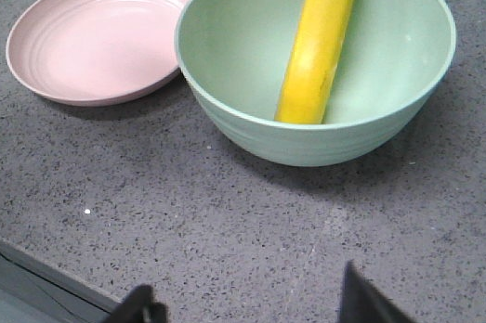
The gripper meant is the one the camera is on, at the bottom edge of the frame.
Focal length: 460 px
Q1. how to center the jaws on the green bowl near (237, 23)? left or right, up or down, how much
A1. Left: 0.9cm, up: 6.6cm.

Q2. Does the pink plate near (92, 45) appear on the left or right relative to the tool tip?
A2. Left.

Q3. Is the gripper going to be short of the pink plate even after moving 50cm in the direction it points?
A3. No.

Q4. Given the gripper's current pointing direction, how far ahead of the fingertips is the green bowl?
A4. 32.7cm.

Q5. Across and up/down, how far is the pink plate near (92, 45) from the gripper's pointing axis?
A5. Left: 16.2cm, up: 4.4cm.

